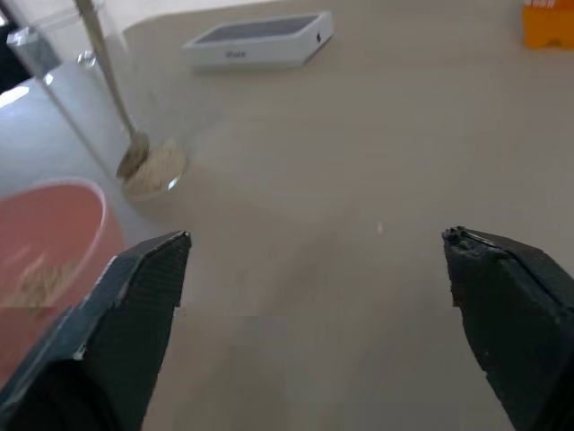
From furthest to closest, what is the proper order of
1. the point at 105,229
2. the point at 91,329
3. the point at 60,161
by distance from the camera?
the point at 60,161, the point at 105,229, the point at 91,329

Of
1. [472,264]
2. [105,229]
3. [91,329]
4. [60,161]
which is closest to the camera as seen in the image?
[91,329]

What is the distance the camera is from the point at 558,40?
286 mm

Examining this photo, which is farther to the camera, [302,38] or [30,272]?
[302,38]

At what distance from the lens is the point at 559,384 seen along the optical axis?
2.31 inches

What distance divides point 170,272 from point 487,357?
2.97 inches

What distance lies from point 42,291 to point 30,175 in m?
0.203

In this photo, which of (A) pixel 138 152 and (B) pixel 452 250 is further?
(A) pixel 138 152

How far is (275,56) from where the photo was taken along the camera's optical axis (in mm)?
409

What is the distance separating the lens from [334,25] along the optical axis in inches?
19.19

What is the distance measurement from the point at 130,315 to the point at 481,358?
7.7cm

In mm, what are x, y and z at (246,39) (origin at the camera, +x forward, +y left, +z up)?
(411, 43, 200)

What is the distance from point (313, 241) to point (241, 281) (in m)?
0.045

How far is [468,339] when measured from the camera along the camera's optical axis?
0.288 ft

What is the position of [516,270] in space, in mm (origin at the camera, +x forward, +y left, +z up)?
(70, -46, -11)

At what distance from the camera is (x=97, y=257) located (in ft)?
0.504

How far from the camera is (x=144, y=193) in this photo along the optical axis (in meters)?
0.289

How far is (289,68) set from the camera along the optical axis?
1.372 feet

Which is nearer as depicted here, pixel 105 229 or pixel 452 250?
pixel 452 250

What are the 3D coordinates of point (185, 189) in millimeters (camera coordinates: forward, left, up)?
(286, 78, 20)

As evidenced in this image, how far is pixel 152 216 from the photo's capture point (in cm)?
26.9

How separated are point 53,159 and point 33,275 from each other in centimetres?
20.5

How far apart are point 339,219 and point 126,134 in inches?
6.74
